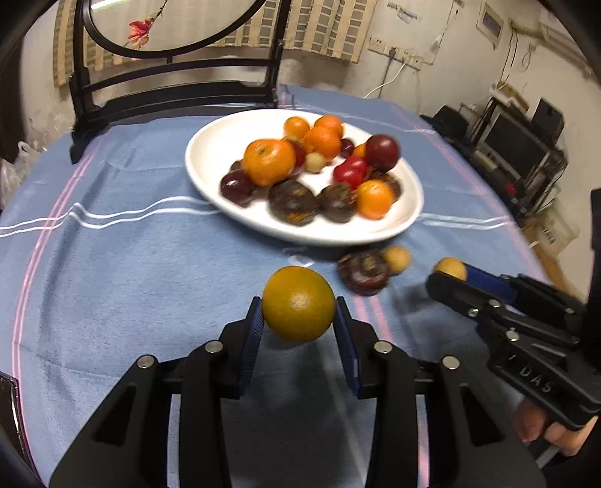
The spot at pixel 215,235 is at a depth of 17.8 cm.
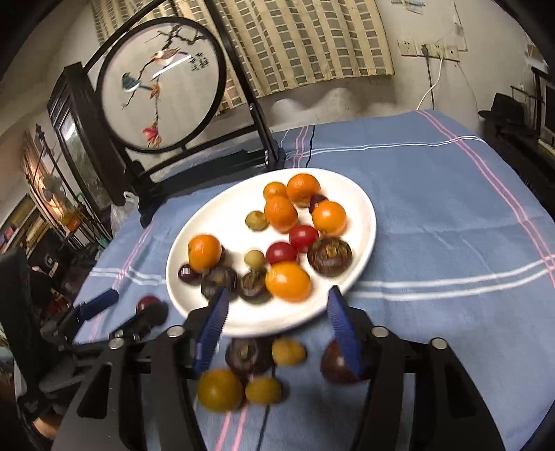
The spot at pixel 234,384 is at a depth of 12.8 cm.
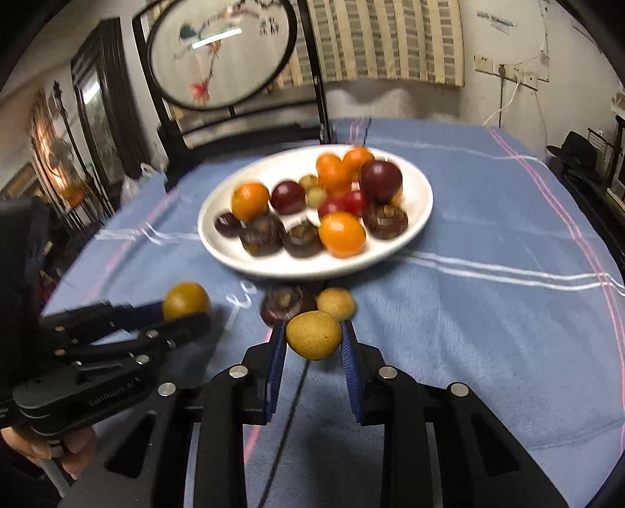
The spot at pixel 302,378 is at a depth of 14.7 cm.
